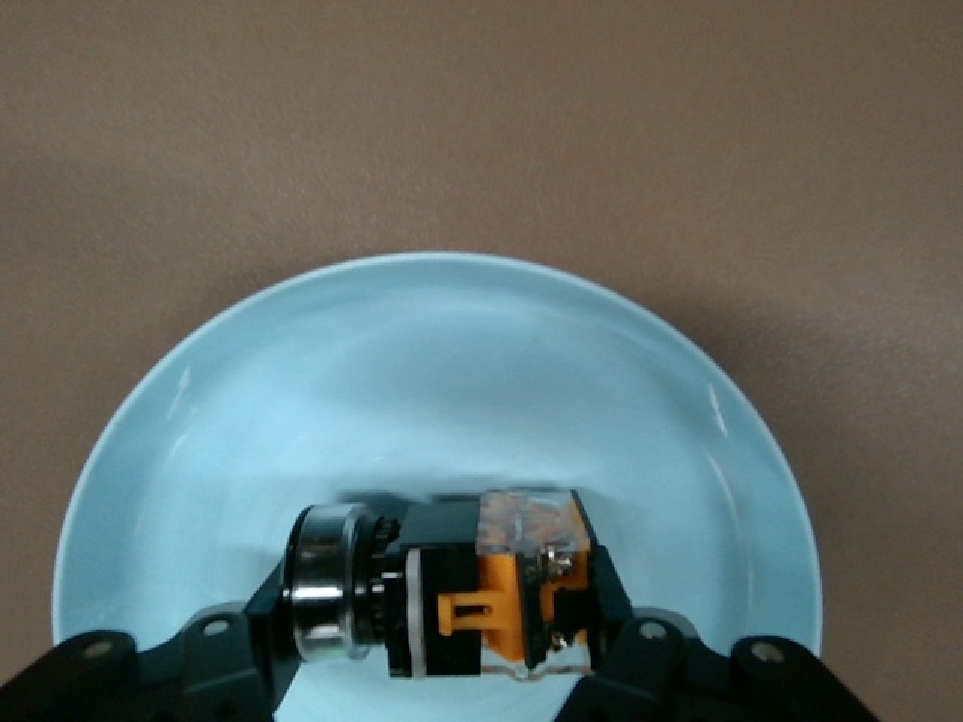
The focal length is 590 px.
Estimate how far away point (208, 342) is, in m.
0.137
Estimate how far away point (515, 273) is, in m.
0.137
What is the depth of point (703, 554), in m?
0.152
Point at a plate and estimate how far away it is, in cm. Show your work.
Position in the image: (416, 376)
Endpoints: (96, 449), (780, 452)
Span in the image = sqrt((780 - 96)^2 + (452 - 449)^2) = 684 px
Physical span: about 16.1 cm
Distance = focal length * physical span / span in the image = 590 * 16.1 / 684 = 13.9 cm
